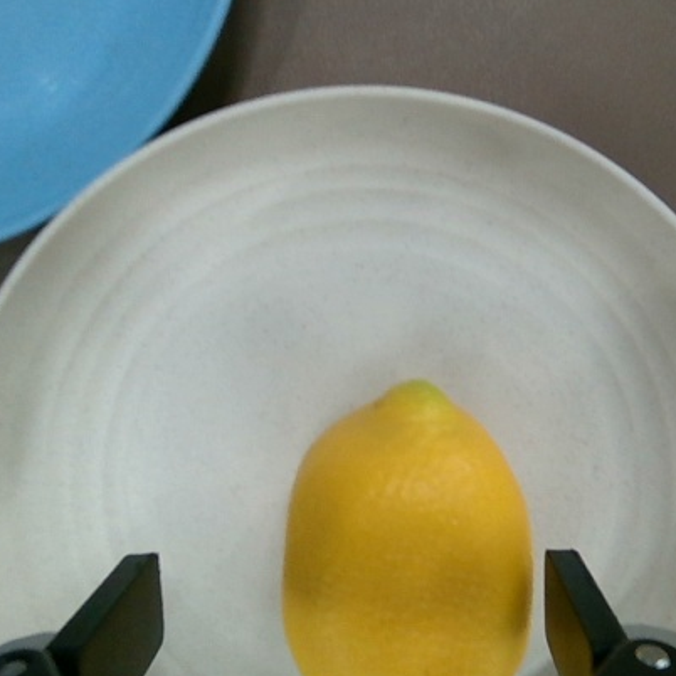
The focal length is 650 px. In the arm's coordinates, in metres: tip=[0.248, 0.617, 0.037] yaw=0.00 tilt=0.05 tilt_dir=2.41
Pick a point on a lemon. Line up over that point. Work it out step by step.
Lemon: at (409, 567)
Spot straight below the gripper: (353, 562)
Error right in the picture ≈ 0.015 m
Error up in the picture ≈ 0.001 m
Picture right, in the arm's axes = (cos(yaw), sin(yaw)) = (cos(0.00), sin(0.00)) = (1.000, 0.000)
Picture up, in the arm's axes = (-sin(yaw), cos(yaw)) = (0.000, 1.000)
Move = error right × picture right + error up × picture up = 0.015 × (1.000, 0.000) + 0.001 × (0.000, 1.000) = (0.015, 0.001) m
Target = tip + move = (0.248, 0.617) + (0.015, 0.001) = (0.263, 0.618) m
Length of the move = √(0.015² + 0.001²) = 0.015 m
Lined up to begin with (within 0.02 m)? 0.015 < 0.02, so yes
